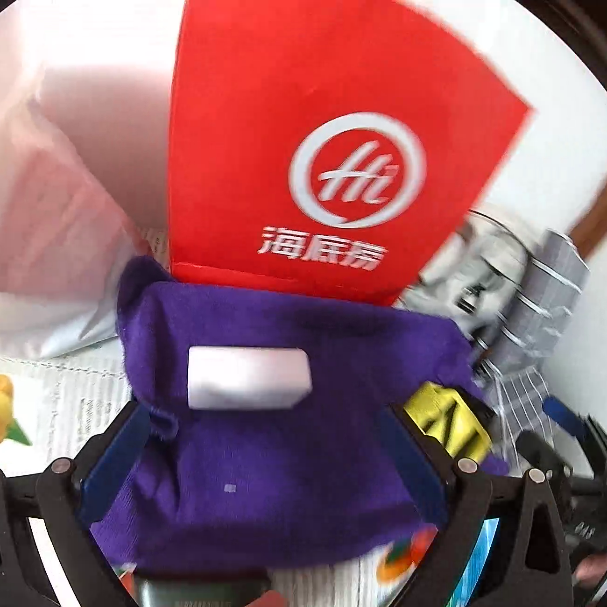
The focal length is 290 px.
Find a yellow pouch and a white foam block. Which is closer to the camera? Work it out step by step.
Yellow pouch: at (451, 420), depth ≈ 22.7 cm
White foam block: at (248, 377), depth ≈ 17.9 cm
Comparison: 17.9 < 22.7
Closer to the camera: white foam block
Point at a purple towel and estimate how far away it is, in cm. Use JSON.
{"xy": [269, 467], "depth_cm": 19.7}
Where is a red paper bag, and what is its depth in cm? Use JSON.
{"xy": [315, 164], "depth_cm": 14.4}
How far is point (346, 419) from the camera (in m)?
0.233
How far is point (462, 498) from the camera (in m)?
0.050
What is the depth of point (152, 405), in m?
0.171
